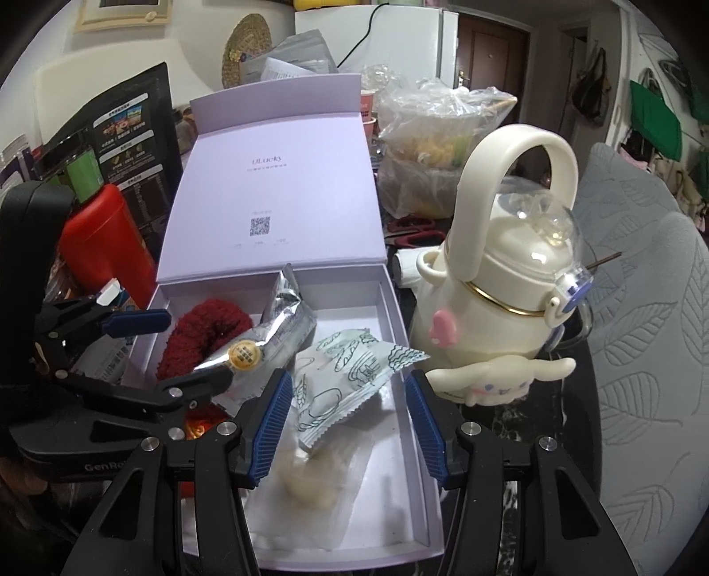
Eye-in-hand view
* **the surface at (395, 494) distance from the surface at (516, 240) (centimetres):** 17.8
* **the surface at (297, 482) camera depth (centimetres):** 15.6
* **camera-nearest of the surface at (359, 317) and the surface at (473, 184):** surface at (473, 184)
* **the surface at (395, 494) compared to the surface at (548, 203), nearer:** surface at (548, 203)
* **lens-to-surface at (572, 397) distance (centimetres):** 19.5
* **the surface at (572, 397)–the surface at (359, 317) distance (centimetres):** 24.1
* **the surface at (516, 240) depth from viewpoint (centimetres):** 10.6
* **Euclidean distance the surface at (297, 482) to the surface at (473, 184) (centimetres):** 20.1
